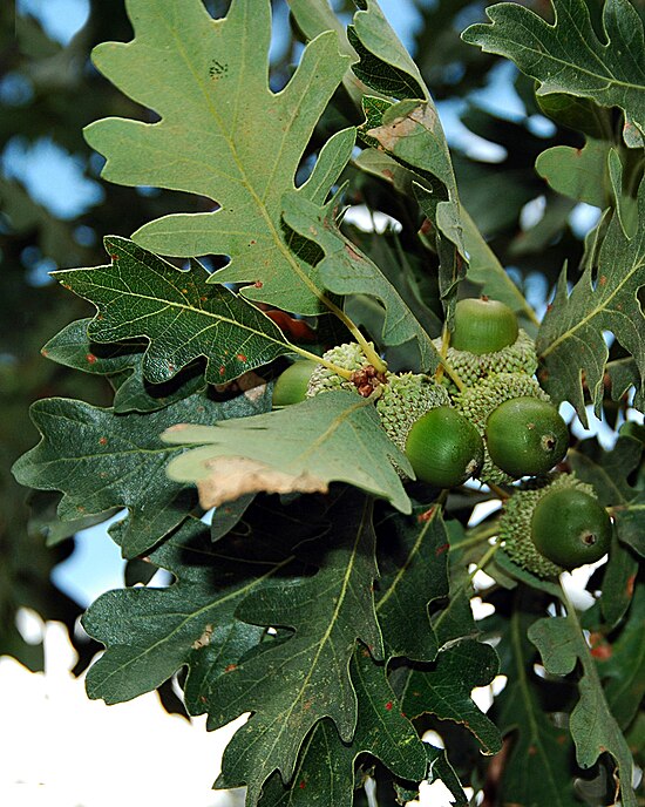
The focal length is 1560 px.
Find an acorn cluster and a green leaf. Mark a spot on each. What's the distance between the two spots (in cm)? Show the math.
Acorn cluster: at (477, 432), depth ~ 28.8 cm
Green leaf: at (304, 657), depth ~ 29.0 cm
Gap across the image ~ 5.3 cm
Depth gap = 29.0 - 28.8 = 0.2 cm
Total distance = sqrt(gap across the image**2 + depth gap**2) = sqrt(5.3**2 + 0.2**2) = 5.3 cm
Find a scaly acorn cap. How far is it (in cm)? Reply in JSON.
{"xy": [490, 401], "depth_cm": 29.5}
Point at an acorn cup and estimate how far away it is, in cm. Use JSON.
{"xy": [555, 526], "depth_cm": 30.4}
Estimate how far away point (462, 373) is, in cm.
30.0
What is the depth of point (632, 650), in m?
0.353
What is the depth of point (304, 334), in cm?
30.8
